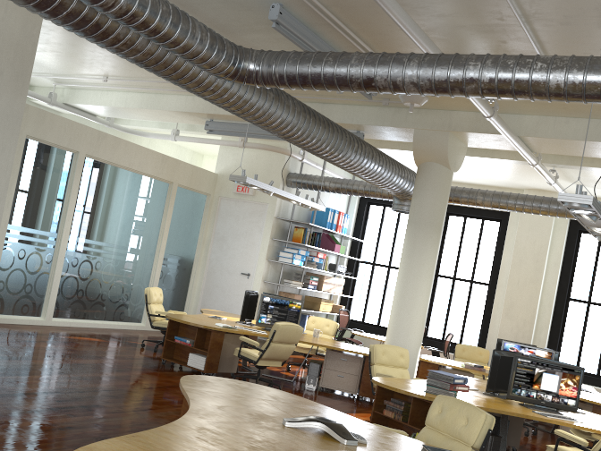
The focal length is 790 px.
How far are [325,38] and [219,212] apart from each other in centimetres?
826

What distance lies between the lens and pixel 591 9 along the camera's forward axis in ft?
24.3

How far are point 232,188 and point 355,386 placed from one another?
19.9 feet

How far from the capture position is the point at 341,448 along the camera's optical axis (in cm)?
481

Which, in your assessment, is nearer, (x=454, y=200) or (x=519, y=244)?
(x=454, y=200)

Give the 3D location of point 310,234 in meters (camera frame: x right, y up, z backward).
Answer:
(0.19, -0.18, -17.17)

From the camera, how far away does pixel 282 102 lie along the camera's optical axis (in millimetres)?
9302

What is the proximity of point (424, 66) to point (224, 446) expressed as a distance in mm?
3833

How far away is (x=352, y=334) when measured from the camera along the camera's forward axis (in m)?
17.7

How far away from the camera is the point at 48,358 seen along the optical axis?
32.4 feet

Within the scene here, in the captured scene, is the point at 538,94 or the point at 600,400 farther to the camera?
the point at 600,400

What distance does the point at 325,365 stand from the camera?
12.5m

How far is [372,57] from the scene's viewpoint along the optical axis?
6.99 m

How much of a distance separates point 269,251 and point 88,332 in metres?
4.63

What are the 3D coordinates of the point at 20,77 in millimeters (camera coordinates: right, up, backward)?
(-3585, 1915, -9766)

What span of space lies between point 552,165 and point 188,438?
11189 mm

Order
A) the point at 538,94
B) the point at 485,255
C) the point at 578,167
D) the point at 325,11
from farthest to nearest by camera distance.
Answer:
1. the point at 485,255
2. the point at 578,167
3. the point at 325,11
4. the point at 538,94

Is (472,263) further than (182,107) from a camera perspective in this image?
Yes

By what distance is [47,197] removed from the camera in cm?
1274

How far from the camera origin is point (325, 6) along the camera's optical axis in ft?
27.2

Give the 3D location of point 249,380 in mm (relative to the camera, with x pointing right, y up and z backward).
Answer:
(-775, -2316, -11924)

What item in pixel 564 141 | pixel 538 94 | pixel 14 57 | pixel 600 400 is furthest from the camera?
pixel 600 400

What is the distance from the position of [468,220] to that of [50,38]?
16515 millimetres
